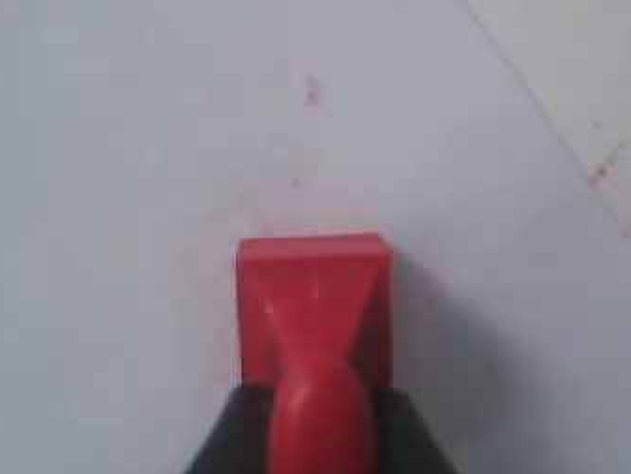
Q: What depth does the camera see the surface at x=79, y=280 at? Use millimetres.
A: 136
Q: If I'm looking through this camera, how far away is the surface at x=150, y=313? Use millimetres.
A: 138
Q: What's the distance to the surface at x=259, y=124 from the camera position? Use millimetres.
A: 134
Q: In this picture, how far from the camera is the surface at x=427, y=137? Use millimetres.
A: 136
Q: How far away does the surface at x=510, y=446 sit from the point where this was shot? Use millimetres.
A: 145
Q: Now find how far the surface at x=259, y=124 is from the surface at x=510, y=446. Use millimetres.
A: 64
Q: Say how far the surface at x=150, y=313 is from the surface at x=158, y=332. Use millimetres.
A: 3
